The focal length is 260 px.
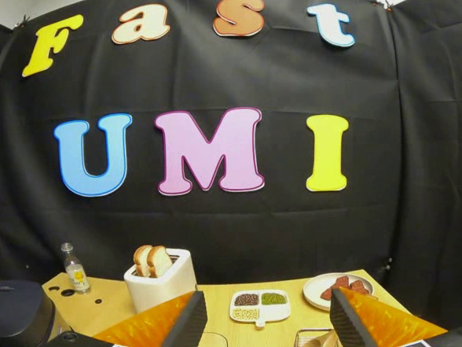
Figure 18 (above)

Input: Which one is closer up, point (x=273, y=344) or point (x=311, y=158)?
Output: point (x=273, y=344)
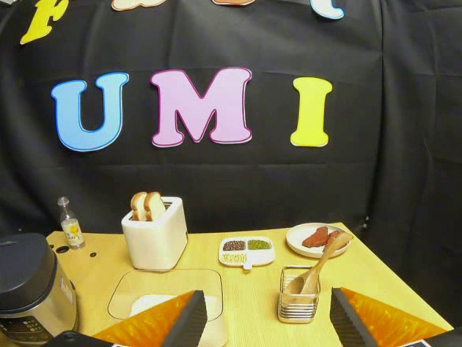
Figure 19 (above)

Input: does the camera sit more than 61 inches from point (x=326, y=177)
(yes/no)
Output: No.
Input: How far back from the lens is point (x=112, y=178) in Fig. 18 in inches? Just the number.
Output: 31.8
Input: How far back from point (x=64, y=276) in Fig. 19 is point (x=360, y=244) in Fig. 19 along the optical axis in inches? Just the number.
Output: 10.8
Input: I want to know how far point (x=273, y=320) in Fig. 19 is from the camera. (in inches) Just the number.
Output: 16.5
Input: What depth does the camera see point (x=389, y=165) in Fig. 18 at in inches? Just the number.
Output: 35.3
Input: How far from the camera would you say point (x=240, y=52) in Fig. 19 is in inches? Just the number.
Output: 33.4
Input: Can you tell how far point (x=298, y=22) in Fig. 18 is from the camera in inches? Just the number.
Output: 33.9
